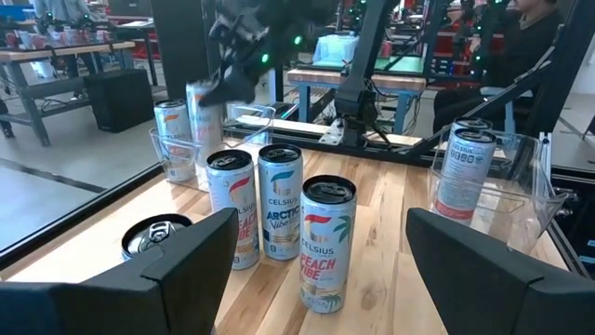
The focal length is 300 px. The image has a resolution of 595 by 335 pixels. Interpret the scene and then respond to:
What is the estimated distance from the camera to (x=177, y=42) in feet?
8.154

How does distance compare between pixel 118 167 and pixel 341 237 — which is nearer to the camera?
pixel 341 237

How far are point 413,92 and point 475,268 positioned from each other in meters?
1.722

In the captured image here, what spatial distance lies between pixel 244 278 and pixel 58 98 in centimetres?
394.9

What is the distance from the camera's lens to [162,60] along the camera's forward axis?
2433mm

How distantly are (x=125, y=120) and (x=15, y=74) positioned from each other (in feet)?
3.082

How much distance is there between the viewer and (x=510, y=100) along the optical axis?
579 mm

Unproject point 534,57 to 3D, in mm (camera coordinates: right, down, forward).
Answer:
(1158, -556, 1469)

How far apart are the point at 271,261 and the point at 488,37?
1838mm

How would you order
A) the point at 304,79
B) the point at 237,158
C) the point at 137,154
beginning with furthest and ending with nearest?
the point at 137,154, the point at 304,79, the point at 237,158

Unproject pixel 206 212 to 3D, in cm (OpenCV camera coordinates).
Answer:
(-16.2, 7.4, 52.6)

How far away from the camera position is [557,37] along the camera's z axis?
1.695 feet

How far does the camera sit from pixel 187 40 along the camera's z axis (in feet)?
8.400

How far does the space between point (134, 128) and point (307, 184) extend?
356.9cm

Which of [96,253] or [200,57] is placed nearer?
[96,253]

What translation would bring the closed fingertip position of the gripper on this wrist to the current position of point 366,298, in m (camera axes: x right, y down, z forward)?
(0.073, 0.139, 0.260)

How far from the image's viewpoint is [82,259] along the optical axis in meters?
0.423

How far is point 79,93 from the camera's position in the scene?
3317mm

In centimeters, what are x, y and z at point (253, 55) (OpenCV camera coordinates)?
(-6.9, -17.1, 44.8)

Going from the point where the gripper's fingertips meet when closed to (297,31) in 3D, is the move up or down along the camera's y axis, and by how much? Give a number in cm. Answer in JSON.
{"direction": "up", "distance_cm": 23.0}

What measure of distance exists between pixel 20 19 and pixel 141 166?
2.125m

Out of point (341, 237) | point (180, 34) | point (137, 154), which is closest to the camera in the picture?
point (341, 237)

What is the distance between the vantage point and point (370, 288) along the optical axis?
38.4 centimetres

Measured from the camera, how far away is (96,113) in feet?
10.474

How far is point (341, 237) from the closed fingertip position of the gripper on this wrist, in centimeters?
19.8

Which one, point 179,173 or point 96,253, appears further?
point 179,173

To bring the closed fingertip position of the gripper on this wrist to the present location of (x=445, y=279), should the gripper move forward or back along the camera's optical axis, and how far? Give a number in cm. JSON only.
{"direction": "back", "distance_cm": 2.6}
